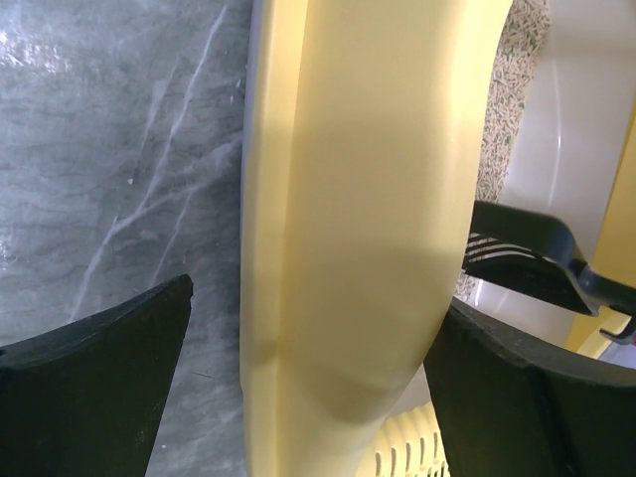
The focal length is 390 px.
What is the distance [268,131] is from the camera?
0.120 meters

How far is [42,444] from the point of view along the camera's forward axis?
7.0 centimetres

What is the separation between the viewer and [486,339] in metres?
0.088

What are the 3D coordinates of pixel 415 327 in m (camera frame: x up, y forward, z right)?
(-0.025, 0.112, 0.029)

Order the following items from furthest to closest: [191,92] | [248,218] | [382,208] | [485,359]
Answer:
[191,92] > [248,218] > [382,208] > [485,359]

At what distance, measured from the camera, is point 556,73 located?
0.299 metres

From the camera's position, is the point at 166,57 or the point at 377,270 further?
the point at 166,57

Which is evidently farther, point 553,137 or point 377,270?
point 553,137

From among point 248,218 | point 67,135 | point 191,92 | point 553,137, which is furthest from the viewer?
point 553,137

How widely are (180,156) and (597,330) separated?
254 millimetres

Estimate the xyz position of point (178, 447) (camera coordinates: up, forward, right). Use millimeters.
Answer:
(-132, 246, -88)

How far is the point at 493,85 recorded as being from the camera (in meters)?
0.294

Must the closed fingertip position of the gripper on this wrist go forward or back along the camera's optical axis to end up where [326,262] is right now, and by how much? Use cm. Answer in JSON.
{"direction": "back", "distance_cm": 2.7}

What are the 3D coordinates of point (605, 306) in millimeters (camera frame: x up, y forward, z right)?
(-40, 235, 177)

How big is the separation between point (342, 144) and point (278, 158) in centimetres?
2.3

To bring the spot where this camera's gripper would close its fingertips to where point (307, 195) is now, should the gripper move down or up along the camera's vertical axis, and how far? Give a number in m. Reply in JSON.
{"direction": "up", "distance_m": 0.032}

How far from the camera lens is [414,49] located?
0.092m

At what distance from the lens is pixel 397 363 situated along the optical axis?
11.9 centimetres

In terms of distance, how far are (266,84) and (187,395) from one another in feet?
0.654

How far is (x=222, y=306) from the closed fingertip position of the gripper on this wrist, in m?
0.103

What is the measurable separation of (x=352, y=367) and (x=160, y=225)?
0.132 m

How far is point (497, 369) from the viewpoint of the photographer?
0.080m

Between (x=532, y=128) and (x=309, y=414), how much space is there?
0.293m

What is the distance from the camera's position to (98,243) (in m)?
0.192

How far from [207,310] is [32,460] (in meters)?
0.161

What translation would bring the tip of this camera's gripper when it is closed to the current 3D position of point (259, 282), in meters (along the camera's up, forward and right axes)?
(0.003, -0.011, -0.014)

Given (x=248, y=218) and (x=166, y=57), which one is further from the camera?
(x=166, y=57)
